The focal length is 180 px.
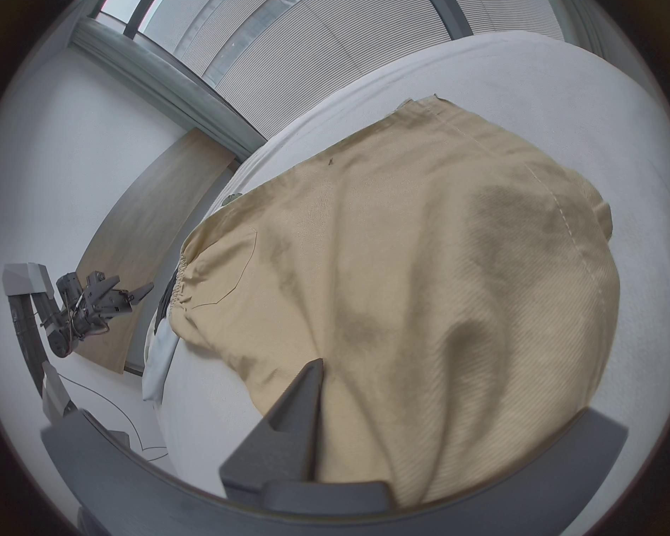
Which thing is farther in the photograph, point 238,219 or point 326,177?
point 238,219

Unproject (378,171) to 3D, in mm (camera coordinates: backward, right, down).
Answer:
(-175, 46, -101)

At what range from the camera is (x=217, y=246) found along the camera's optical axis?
0.31m

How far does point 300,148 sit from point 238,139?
107.2cm

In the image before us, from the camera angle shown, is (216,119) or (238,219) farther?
(216,119)

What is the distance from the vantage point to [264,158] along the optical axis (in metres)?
0.52

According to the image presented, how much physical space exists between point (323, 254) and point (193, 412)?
0.26m

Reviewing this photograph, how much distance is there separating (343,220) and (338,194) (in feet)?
0.15

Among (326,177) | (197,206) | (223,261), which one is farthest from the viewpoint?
(197,206)

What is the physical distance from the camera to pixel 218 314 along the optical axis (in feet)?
0.69

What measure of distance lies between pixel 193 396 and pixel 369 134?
1.409 ft

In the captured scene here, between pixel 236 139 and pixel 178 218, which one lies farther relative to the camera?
pixel 236 139

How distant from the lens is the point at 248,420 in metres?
0.11

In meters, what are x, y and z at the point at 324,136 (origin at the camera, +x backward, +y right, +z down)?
(-0.293, -0.019, -0.242)

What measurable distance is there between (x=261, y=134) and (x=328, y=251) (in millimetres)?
1415

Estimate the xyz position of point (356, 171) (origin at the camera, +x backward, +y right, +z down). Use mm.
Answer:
(-198, 25, -113)

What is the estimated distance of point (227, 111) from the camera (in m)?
0.83

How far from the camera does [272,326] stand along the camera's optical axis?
157 mm

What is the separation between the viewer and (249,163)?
872 millimetres

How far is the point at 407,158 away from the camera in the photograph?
158mm

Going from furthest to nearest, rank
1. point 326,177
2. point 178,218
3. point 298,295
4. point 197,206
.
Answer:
point 197,206 > point 178,218 > point 326,177 > point 298,295

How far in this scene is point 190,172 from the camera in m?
0.86

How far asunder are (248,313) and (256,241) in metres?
0.12
